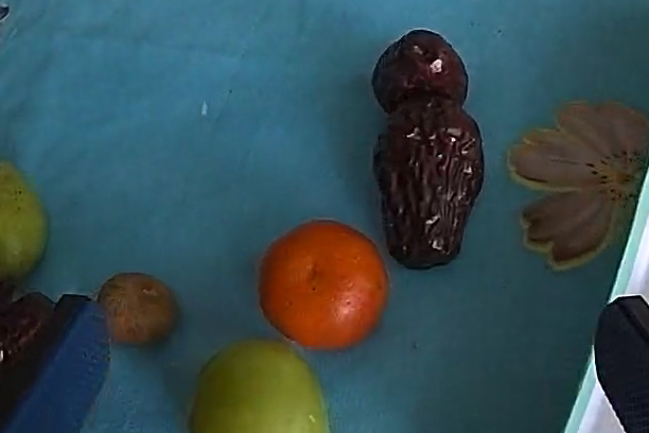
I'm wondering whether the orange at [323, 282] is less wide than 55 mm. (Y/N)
Y
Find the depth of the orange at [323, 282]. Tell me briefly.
Along the camera's viewing axis, the orange at [323, 282] is 180 mm out.
